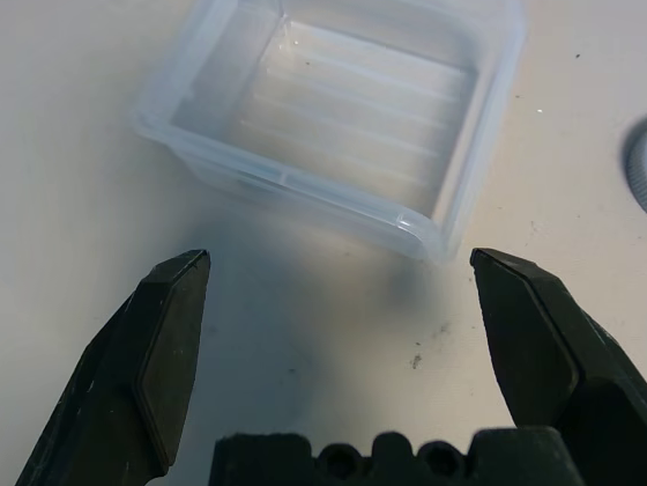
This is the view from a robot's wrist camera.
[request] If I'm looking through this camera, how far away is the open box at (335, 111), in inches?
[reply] I'd say 7.1in.
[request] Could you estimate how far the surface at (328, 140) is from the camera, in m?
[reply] Looks like 0.177m.
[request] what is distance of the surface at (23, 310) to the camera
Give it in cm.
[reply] Depth: 15.5cm.
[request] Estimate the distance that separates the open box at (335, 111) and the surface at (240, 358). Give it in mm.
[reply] My estimate is 100mm.
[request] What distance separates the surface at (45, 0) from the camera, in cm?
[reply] 19.7cm, roughly.
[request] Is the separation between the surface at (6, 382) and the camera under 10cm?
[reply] No
